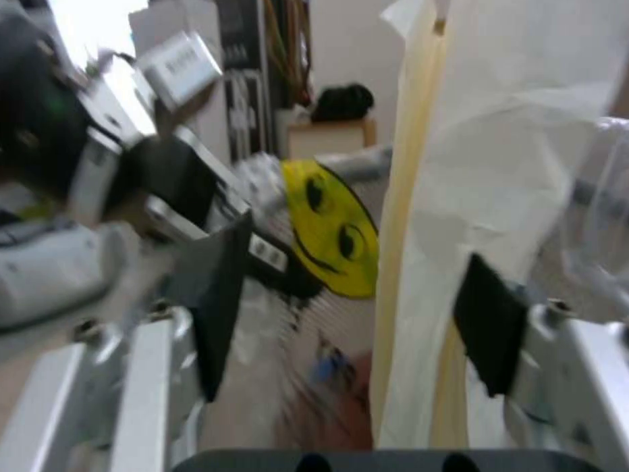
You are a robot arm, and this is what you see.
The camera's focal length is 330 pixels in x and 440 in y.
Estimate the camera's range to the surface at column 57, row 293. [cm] Roughly 110 cm.
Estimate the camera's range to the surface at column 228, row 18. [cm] Roughly 258 cm.
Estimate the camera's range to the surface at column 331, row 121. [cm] Roughly 154 cm.
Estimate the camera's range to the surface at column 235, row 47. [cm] Roughly 258 cm.
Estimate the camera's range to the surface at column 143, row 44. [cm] Roughly 187 cm.
